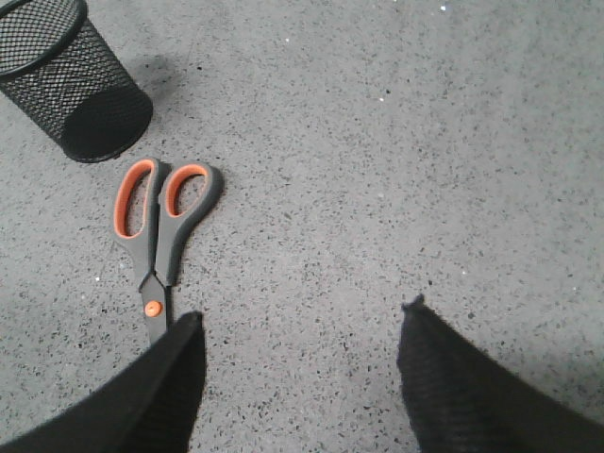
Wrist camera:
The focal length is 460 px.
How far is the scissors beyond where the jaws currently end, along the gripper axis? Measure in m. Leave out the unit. 0.186
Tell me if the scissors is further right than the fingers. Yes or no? No.
